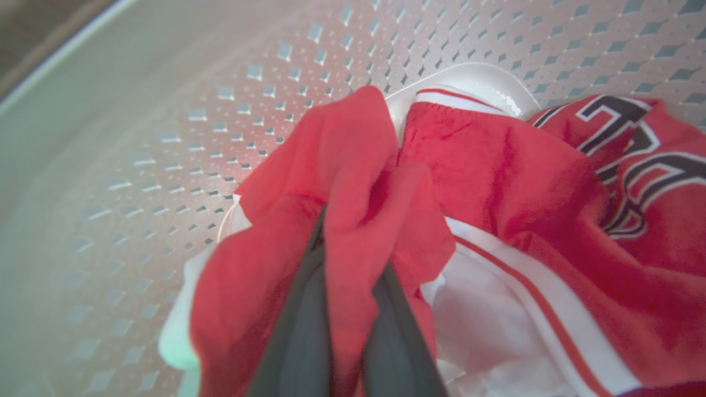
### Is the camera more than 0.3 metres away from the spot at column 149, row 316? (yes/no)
no

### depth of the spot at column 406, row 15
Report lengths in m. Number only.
0.106

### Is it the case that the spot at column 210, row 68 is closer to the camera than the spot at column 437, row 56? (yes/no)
yes

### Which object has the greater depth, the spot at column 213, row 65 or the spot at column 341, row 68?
spot at column 341, row 68

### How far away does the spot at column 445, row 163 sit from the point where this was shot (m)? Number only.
0.141

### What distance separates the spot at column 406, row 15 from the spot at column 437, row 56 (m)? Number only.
0.045

